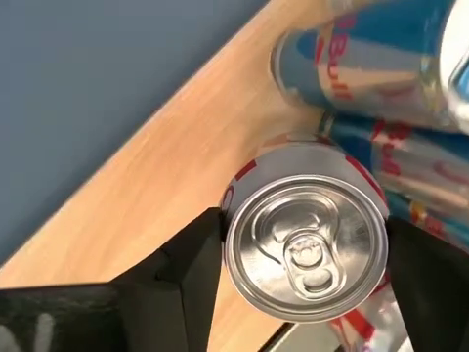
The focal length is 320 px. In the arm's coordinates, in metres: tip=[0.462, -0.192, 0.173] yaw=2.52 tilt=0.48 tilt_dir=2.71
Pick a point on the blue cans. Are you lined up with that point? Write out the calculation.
Blue cans: pixel (450, 108)
Going straight down, the gripper lands at: (307, 230)
Offset right in the picture: about 0.043 m
Offset up in the picture: about 0.042 m
Picture right, in the arm's axes = (cos(yaw), sin(yaw)) = (cos(2.52), sin(2.52)) = (-0.813, 0.582)
Picture up, in the arm's axes = (-sin(yaw), cos(yaw)) = (-0.582, -0.813)
Move = offset right * picture right + offset up * picture up = 0.043 * (-0.813, 0.582) + 0.042 * (-0.582, -0.813) = (-0.059, -0.009) m
Target = tip + move = (0.462, -0.192) + (-0.059, -0.009) = (0.403, -0.201) m
Distance to move = sqrt((-0.059)^2 + (-0.009)^2) = 0.060 m
Lined up (within 0.02 m)? 0.060 >= 0.02, so no
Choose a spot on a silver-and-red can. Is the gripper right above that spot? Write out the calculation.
Silver-and-red can: pixel (305, 245)
Going straight down, the gripper lands at: (307, 230)
Offset right in the picture: about -0.005 m
Offset up in the picture: about -0.002 m
Picture right, in the arm's axes = (cos(yaw), sin(yaw)) = (cos(2.52), sin(2.52)) = (-0.813, 0.582)
Picture up, in the arm's axes = (-sin(yaw), cos(yaw)) = (-0.582, -0.813)
Move = offset right * picture right + offset up * picture up = -0.005 * (-0.813, 0.582) + (-0.002) * (-0.582, -0.813) = (0.005, -0.001) m
Target = tip + move = (0.462, -0.192) + (0.005, -0.001) = (0.467, -0.193) m
Distance to move = sqrt(0.005^2 + (-0.001)^2) = 0.005 m
Lined up (within 0.02 m)? 0.005 < 0.02, so yes
